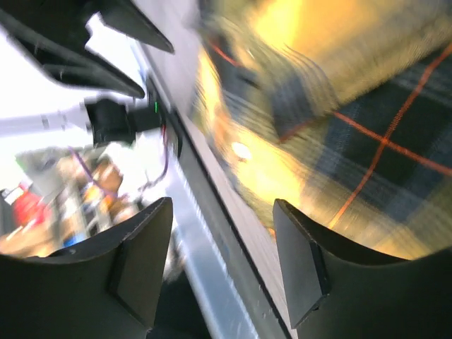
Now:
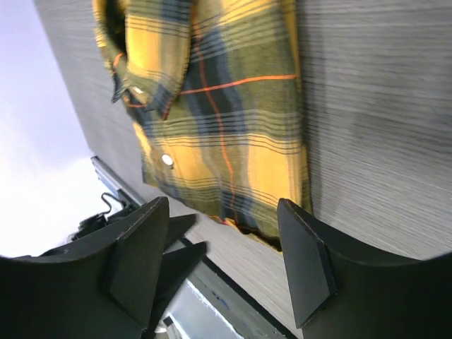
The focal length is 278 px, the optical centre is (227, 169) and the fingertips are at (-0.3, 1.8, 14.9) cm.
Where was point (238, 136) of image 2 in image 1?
[382, 215]
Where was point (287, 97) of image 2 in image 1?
out of view
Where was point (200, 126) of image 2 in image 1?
[326, 161]
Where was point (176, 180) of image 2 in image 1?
[240, 175]
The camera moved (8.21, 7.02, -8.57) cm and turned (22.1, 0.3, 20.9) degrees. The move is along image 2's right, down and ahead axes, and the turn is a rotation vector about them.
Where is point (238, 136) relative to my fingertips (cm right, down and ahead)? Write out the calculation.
Same point in image 1: (382, 215)
Lens distortion: small
Corrected for the turn = (382, 215) rotated by (-22.1, -0.3, -20.9) degrees = (424, 266)
Parallax in x = 424 − 238 = 186 px
Pixels from centre = 424 − 227 = 197 px
Depth = (focal length × move right − pixels from centre × move ahead) ÷ parallax = (278 × 8.21 − 197 × (-8.57)) ÷ 186 = (2282.38 − (-1688.29)) ÷ 186 = 3970.67 ÷ 186 = 21.3 cm
Right of the camera = (x − centre x) × depth ÷ focal length = (238 − 227) × 21.3 ÷ 278 = 0.8 cm
Down from the camera = (y − centre y) × depth ÷ focal length = (136 − 169) × 21.3 ÷ 278 = -2.5 cm
Offset = (right, down, depth) − fingertips = (0.8, -2.5, 21.3) − (-0.3, 1.8, 14.9) = (1.1, -4.3, 6.4) cm
If I closed now, would that point be between the fingertips? no
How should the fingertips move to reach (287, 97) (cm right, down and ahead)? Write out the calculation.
Same point in image 1: out of view, so can't triangulate
Estimated depth ≈ 16.6 cm
Right of the camera = (x − centre x) × depth ÷ focal length = (287 − 227) × 16.6 ÷ 278 = 3.6 cm
Down from the camera = (y − centre y) × depth ÷ focal length = (97 − 169) × 16.6 ÷ 278 = -4.3 cm
Offset = (right, down, depth) − fingertips = (3.6, -4.3, 16.6) − (-0.3, 1.8, 14.9) = (3.9, -6.1, 1.7) cm
If I closed now, would that point be between the fingertips? no
